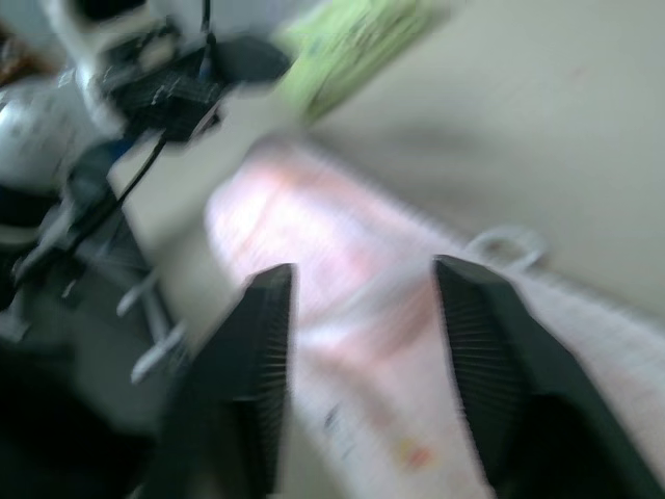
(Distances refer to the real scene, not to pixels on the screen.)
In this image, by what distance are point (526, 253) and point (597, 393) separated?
15.2 cm

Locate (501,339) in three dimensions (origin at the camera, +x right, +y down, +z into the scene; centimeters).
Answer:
(2.9, 1.5, 6.9)

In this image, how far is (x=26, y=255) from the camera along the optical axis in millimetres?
324

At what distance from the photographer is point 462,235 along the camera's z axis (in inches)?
9.06

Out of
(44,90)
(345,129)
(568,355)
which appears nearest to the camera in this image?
(568,355)

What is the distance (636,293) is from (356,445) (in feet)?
0.44

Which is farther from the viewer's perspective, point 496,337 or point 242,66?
point 242,66

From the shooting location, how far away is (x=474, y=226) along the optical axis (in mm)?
231

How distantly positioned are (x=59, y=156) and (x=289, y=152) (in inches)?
6.84

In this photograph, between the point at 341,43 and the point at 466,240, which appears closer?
the point at 466,240

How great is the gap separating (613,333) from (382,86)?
0.995 feet

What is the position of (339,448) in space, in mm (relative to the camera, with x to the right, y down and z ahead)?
(4, 89, 183)

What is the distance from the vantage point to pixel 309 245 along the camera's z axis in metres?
0.27

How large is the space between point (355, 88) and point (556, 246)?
0.27 metres

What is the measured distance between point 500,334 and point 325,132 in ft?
1.11

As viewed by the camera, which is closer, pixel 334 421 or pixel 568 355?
pixel 568 355

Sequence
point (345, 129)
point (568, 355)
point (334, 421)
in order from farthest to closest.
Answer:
point (345, 129), point (334, 421), point (568, 355)

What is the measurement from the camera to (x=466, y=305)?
84 mm

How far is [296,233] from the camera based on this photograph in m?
0.29

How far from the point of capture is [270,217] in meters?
0.31

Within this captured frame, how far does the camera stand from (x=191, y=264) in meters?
0.34

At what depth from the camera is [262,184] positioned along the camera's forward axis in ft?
1.10

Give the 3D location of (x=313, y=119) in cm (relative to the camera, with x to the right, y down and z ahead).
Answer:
(-1.6, -12.5, 39.4)
